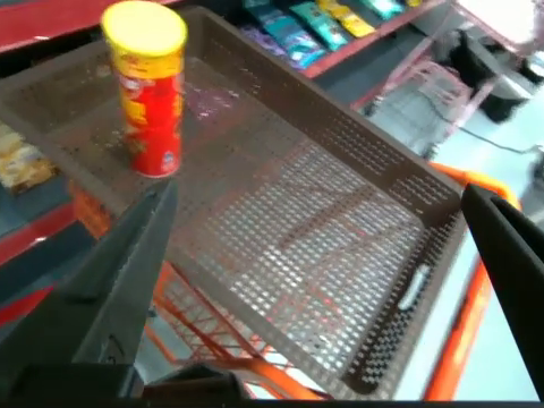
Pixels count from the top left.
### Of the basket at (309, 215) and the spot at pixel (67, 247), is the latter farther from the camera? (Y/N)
Y.

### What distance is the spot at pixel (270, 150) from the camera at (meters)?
About 0.571m.

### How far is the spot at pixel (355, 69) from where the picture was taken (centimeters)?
About 187.3cm.

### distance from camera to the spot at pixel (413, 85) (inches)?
About 77.6in.

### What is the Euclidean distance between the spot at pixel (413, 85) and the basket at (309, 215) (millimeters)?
About 1739mm.

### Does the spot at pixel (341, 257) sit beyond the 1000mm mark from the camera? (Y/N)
N.

